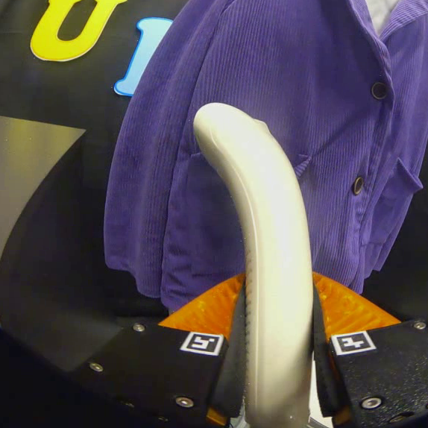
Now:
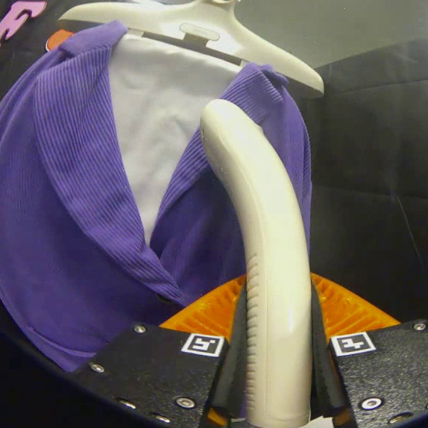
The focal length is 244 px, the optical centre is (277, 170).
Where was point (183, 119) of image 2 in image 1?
[387, 0]
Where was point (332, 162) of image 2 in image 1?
hidden
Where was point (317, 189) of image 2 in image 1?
hidden
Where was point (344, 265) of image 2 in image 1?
hidden
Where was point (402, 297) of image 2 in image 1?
out of view
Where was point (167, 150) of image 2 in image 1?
[382, 11]
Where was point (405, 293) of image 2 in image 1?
out of view
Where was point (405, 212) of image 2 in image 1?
out of view
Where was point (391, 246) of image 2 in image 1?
out of view
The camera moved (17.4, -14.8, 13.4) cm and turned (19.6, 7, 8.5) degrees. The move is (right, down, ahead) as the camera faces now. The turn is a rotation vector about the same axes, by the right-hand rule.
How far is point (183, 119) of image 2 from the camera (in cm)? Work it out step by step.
In image 1: (387, 0)
Lens distortion: too large to triangulate
Depth ≈ 20.9 cm
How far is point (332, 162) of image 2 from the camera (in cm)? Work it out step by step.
In image 1: hidden, so can't triangulate
Depth ≈ 77.5 cm
